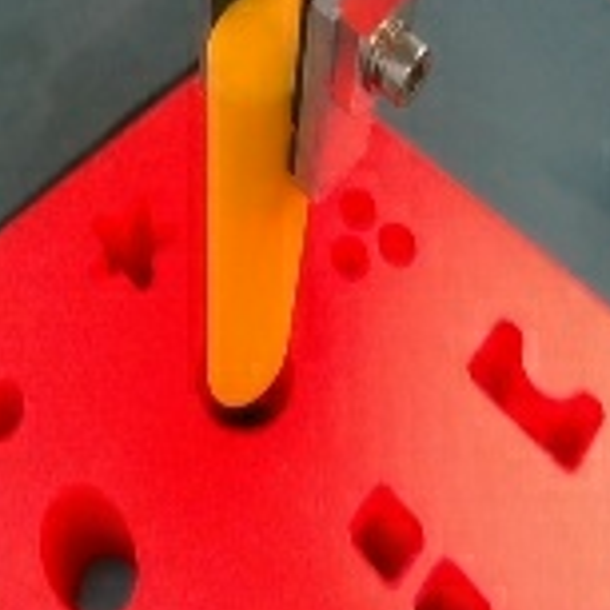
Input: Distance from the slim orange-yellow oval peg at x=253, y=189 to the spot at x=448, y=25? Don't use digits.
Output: Three hundred two millimetres
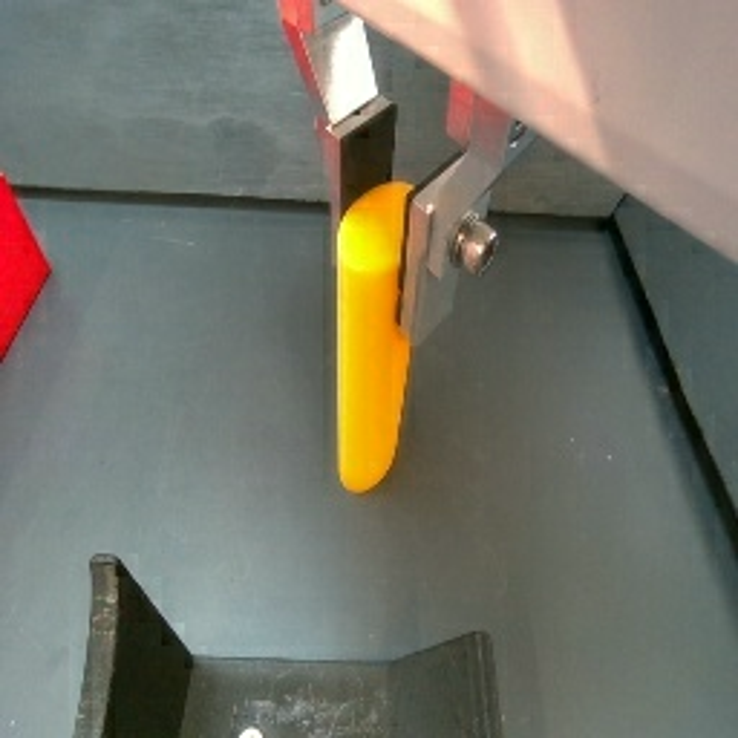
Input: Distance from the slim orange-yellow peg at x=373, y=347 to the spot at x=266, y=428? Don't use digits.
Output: Ninety-two millimetres
